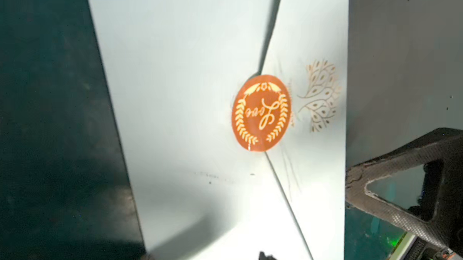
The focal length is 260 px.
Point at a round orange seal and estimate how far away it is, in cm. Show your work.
Location: (262, 99)
Endpoints: (259, 151), (262, 75)
Apparent span = sqrt((262 - 259)**2 + (151 - 75)**2) = 76 px
Real span ~ 3.1 cm
Depth = focal length * real span / apparent span = 260 * 3.1 / 76 = 10.6 cm
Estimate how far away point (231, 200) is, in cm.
11.1
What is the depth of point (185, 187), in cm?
9.6
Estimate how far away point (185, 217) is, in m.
0.099
